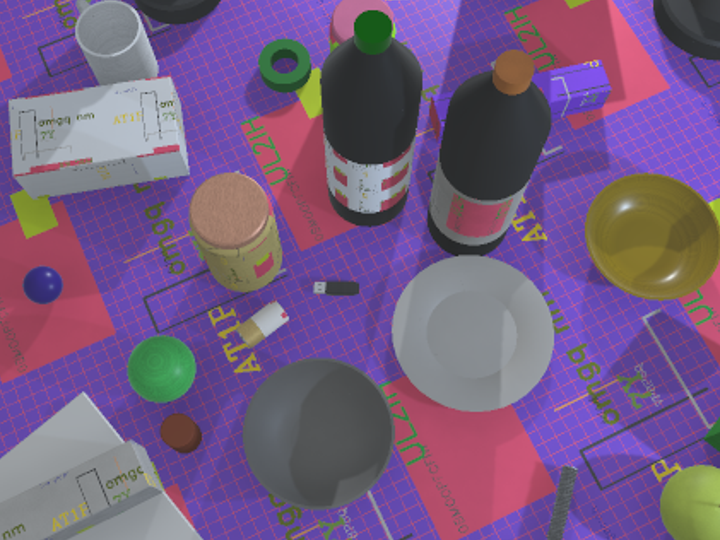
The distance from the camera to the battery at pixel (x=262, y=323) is 93 centimetres.
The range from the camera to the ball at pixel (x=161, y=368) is 87 centimetres.
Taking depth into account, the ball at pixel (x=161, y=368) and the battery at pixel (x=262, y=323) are 11 centimetres apart.
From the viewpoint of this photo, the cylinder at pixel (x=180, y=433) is 87 centimetres away.
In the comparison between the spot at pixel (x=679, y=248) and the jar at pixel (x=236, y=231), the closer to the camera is the jar at pixel (x=236, y=231).
